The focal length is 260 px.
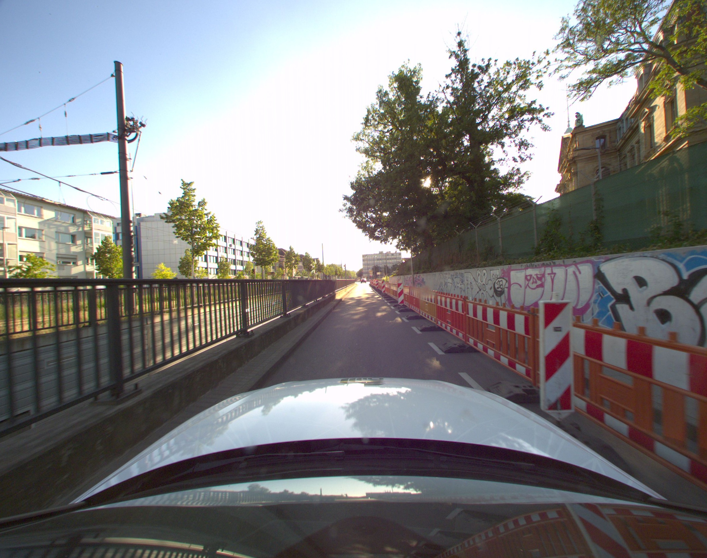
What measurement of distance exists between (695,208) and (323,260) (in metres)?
56.9

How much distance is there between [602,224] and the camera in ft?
23.0

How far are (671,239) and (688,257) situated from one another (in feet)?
7.86

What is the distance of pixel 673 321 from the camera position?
13.3 ft

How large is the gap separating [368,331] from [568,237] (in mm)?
6774

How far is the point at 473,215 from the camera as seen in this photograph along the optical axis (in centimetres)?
1892

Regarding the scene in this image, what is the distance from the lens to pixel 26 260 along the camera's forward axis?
108ft

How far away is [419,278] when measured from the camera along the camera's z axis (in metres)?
22.2

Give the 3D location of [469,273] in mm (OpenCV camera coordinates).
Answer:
(4953, -148, 11772)

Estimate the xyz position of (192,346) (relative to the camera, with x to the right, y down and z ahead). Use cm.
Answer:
(-206, 85, 329)

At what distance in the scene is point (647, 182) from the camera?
586 cm

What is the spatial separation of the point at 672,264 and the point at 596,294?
1478mm

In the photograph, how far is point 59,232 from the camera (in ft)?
120

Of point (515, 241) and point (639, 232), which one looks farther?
point (515, 241)

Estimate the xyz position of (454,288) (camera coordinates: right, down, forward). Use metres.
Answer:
(5.00, 0.57, 13.83)

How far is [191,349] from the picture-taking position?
3.22 m

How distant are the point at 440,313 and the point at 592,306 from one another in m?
3.18

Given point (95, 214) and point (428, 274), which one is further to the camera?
point (95, 214)

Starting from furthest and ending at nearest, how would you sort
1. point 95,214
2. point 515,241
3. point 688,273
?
point 95,214
point 515,241
point 688,273

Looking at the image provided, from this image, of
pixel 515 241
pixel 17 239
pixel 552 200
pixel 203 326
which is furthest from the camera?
pixel 17 239

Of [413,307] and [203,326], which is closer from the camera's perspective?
[203,326]

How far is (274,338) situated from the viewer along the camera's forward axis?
5.69 metres

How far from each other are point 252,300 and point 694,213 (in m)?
8.68
